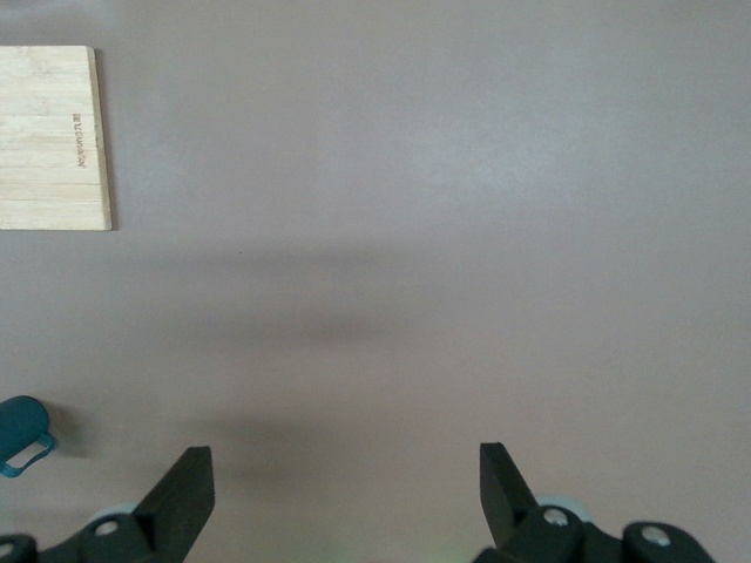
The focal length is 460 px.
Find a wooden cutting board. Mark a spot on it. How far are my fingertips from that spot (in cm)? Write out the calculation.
Where the fingertips would meet: at (348, 448), depth ≈ 16.4 cm
Wooden cutting board: at (53, 169), depth ≈ 60.0 cm
Forward = object depth − fingertip depth = 60.0 − 16.4 = 43.6 cm
Right of the fingertips ≈ -42.3 cm
Down from the fingertips ≈ -21.2 cm
Total distance = √(forward² + right² + down²) = √(43.6² + (-42.3)² + (-21.2)²) = 64.3 cm
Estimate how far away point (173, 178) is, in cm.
61.0
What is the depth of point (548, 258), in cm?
59.2
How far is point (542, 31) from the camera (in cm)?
53.9
